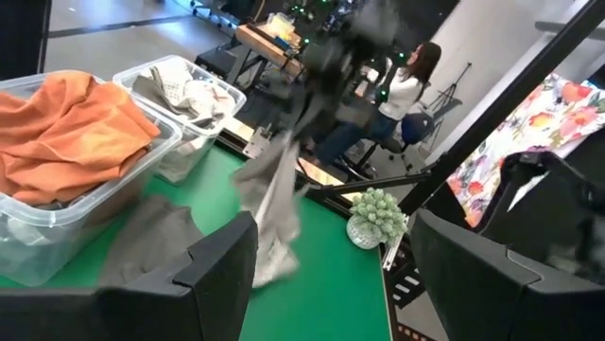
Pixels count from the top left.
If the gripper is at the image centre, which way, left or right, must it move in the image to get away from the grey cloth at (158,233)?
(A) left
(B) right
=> B
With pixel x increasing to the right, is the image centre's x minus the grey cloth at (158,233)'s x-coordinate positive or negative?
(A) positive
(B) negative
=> A
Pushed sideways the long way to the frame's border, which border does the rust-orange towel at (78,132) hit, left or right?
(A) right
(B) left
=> A
